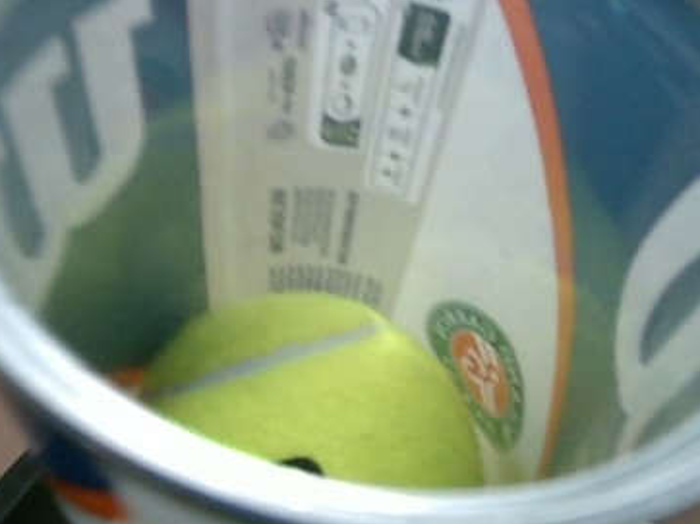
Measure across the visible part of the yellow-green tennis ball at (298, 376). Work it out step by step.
Physical size ≈ 8.0 cm
Endpoints: (170, 341), (472, 425)
Size in pixels = √((472 − 170)² + (425 − 341)²) = 313 px
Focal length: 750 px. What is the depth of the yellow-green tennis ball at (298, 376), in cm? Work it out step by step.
Distance = focal length × physical size ÷ size in pixels = 750 × 8.0 ÷ 313 = 19.2 cm
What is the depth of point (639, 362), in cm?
14.1
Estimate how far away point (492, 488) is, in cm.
19.0
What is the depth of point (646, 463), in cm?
7.7
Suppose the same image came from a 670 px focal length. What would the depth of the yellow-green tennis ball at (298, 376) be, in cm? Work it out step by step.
Distance = focal length × physical size ÷ size in pixels = 670 × 8.0 ÷ 313 = 17.1 cm
